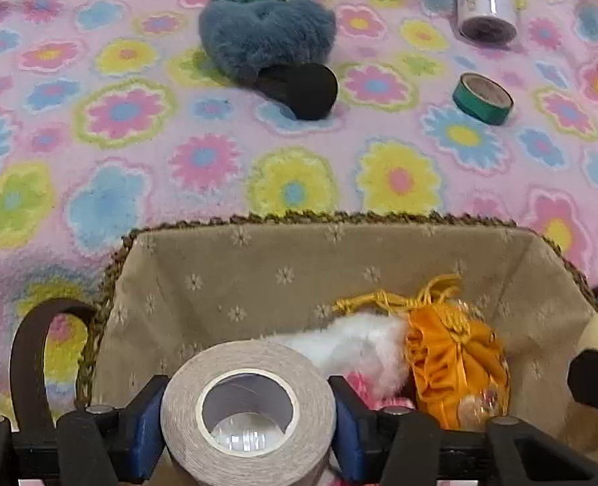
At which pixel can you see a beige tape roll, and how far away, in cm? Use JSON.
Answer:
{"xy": [247, 424], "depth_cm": 13.4}

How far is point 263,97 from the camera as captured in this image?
343mm

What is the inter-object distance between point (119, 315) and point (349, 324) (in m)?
0.11

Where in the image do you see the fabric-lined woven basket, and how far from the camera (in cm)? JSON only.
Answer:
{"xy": [220, 263], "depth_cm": 24.6}

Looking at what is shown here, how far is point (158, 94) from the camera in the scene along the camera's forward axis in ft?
1.07

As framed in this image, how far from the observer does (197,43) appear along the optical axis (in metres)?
0.39

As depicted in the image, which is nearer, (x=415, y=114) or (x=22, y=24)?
(x=415, y=114)

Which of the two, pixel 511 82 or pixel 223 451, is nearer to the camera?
pixel 223 451

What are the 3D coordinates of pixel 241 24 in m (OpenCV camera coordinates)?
(-0.038, -0.157, 0.330)

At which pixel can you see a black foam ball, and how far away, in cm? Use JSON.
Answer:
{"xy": [307, 90], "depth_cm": 31.5}

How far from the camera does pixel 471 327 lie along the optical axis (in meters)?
0.23

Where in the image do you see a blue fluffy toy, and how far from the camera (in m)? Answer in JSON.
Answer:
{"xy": [263, 31], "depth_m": 0.329}

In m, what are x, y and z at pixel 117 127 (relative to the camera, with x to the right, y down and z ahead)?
(-0.113, -0.074, 0.294)

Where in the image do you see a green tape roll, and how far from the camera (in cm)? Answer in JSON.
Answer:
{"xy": [481, 97], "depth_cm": 35.2}

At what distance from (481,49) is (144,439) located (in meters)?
0.49

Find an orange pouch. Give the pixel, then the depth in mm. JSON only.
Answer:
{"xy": [455, 363], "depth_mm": 216}

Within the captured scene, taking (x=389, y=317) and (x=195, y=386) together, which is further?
(x=389, y=317)

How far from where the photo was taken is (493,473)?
80 millimetres

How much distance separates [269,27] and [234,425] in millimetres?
285

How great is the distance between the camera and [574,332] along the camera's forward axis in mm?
224

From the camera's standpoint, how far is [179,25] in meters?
0.41

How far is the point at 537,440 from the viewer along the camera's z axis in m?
0.09

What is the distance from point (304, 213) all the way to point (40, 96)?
215 millimetres
